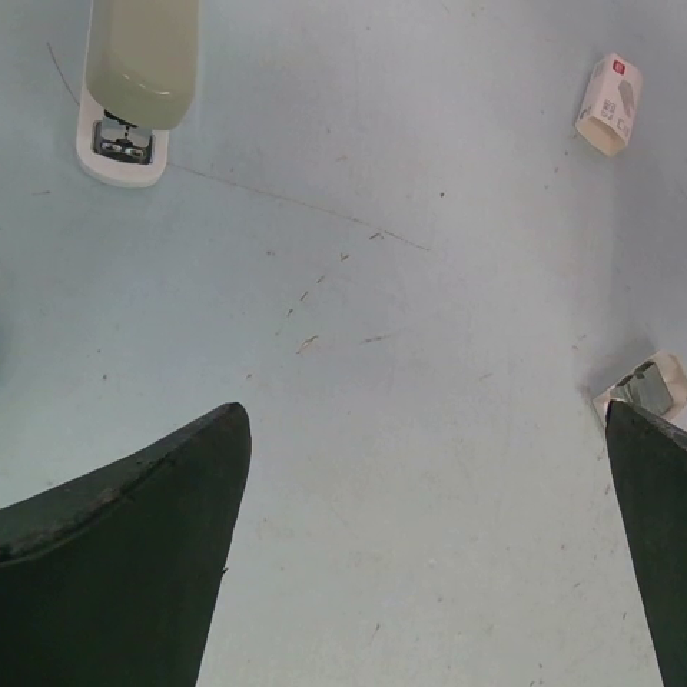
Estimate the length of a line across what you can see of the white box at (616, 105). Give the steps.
Real span ≈ 3.3 cm
Opposite edges: (584, 95), (636, 112)
Span in the image = √((636 - 584)² + (112 - 95)²) = 55 px
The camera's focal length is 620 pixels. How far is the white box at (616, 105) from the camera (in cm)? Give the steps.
Distance = focal length × real span / span in the image = 620 × 3.3 / 55 = 37.2 cm
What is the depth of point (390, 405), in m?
0.26
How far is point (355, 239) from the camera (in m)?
0.27
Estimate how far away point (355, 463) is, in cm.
25.1
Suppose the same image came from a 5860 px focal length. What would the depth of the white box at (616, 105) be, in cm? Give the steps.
Distance = focal length × real span / span in the image = 5860 × 3.3 / 55 = 351.6 cm
